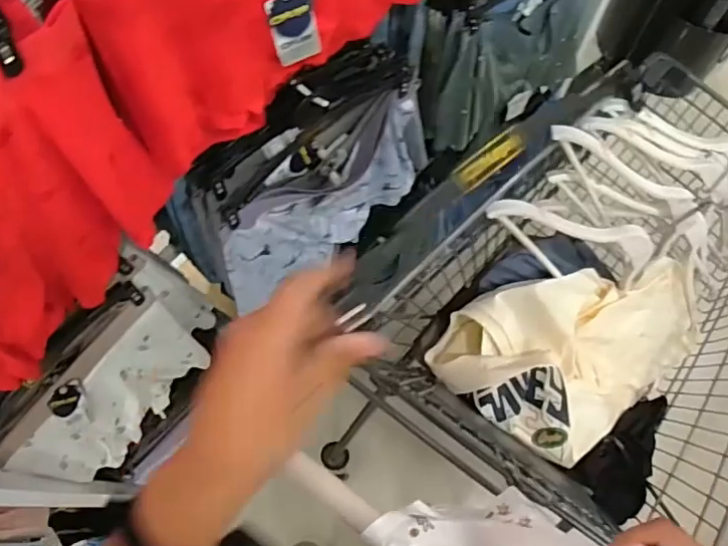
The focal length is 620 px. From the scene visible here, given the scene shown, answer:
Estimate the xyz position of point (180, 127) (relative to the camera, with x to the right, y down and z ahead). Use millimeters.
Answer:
(-162, -130, 517)

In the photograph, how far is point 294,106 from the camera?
63.2 centimetres

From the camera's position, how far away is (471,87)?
865mm

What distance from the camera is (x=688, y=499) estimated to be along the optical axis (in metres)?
0.66

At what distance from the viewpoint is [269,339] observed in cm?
33.1

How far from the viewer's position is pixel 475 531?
0.47 metres

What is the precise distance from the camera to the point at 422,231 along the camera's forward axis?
3.569ft

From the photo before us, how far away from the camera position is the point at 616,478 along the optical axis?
0.79m

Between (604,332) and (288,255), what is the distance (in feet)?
1.57

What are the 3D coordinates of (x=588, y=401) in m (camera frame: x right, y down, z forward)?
(0.321, 0.180, 0.828)

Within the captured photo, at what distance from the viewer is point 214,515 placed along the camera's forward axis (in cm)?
30.8

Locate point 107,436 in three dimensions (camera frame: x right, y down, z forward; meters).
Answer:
(-0.344, 0.202, 0.744)

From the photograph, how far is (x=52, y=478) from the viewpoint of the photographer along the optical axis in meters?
0.71
